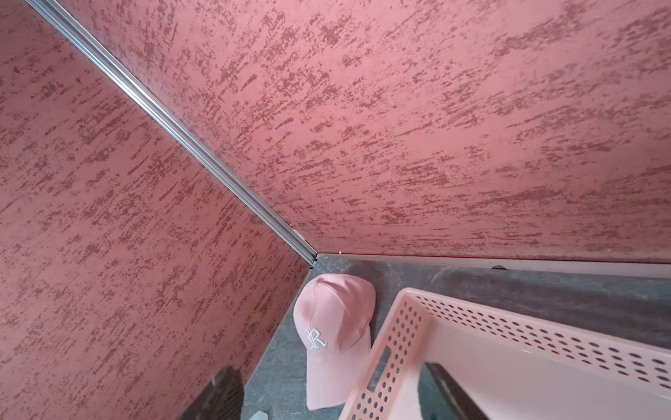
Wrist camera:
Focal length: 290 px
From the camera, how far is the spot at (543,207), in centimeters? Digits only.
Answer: 40.7
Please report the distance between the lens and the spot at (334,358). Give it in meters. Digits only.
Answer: 0.552
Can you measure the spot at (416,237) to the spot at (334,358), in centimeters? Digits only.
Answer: 28.3
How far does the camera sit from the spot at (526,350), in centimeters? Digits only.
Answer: 38.8
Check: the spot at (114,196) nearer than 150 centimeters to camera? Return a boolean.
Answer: true
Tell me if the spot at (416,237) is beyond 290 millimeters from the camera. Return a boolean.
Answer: true
